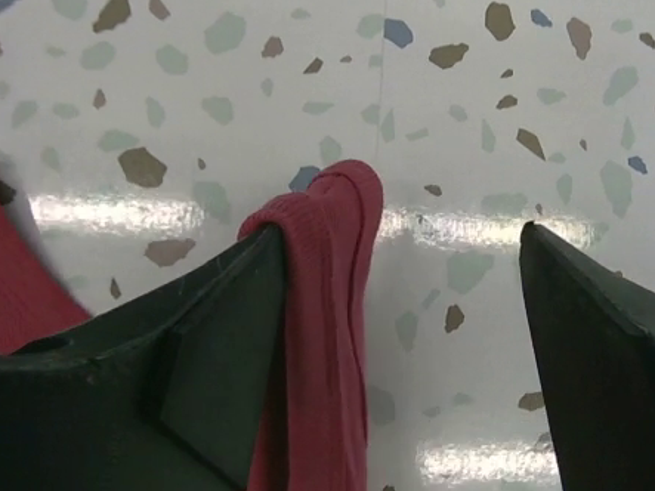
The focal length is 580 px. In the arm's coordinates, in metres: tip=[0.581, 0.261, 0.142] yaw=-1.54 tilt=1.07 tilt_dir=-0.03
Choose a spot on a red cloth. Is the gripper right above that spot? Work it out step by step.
Red cloth: at (308, 471)
Spot straight below the gripper: (376, 256)
Error right in the picture ≈ -0.025 m
Error up in the picture ≈ -0.070 m
Picture right, in the arm's axes = (cos(yaw), sin(yaw)) = (cos(-1.54), sin(-1.54)) = (0.031, -1.000)
Picture up, in the arm's axes = (-sin(yaw), cos(yaw)) = (1.000, 0.031)
Move = error right × picture right + error up × picture up = -0.025 × (0.031, -1.000) + (-0.070) × (1.000, 0.031) = (-0.071, 0.023) m
New position = tip + move = (0.581, 0.261) + (-0.071, 0.023) = (0.510, 0.284) m
Distance to move = √((-0.071)² + 0.023²) = 0.075 m
Lined up (within 0.02 m)? 0.075 ≥ 0.02, so no
